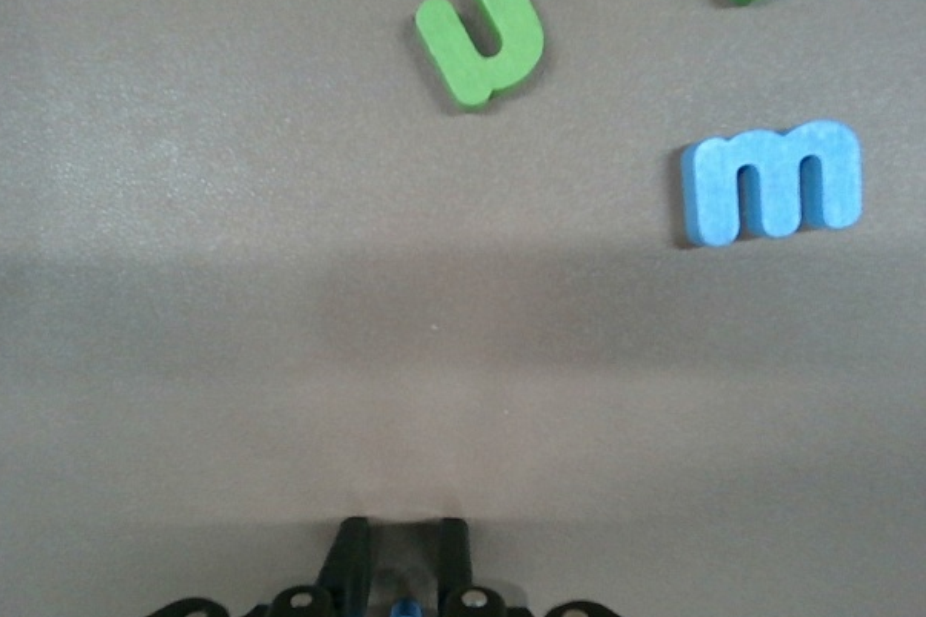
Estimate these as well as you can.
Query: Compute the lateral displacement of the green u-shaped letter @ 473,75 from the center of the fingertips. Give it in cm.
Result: That's 2cm right.
